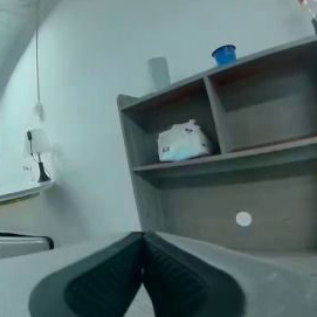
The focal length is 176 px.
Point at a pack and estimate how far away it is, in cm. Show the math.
Pixel: (186, 141)
Edge pixels: (158, 145), (205, 136)
Size in the image = √((205 - 158)² + (145 - 136)²) = 48 px
Real size ≈ 14.2 cm
Depth = focal length · real size / size in the image = 176 · 14.2 / 48 = 52.1 cm
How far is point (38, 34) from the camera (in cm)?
139.1
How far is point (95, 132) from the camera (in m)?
0.905
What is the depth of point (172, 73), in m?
0.622
